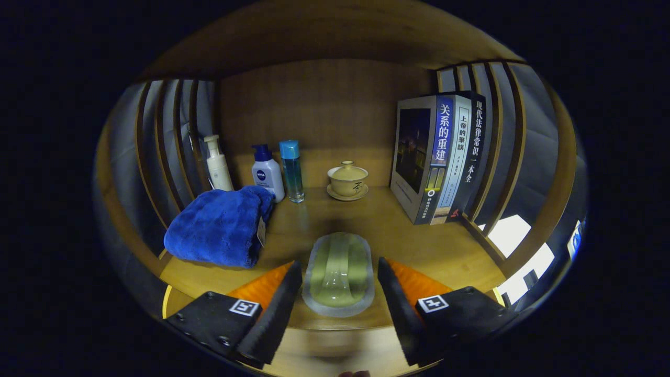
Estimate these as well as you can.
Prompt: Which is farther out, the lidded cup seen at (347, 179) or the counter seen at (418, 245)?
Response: The lidded cup.

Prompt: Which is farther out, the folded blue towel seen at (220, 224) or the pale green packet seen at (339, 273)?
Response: The folded blue towel.

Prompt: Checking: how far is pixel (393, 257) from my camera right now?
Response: 22.0 cm.

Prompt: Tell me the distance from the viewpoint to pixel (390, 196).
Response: 39.2 cm.

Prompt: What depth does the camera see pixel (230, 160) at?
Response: 38.4 cm.

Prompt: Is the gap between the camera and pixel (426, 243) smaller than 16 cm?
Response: No.

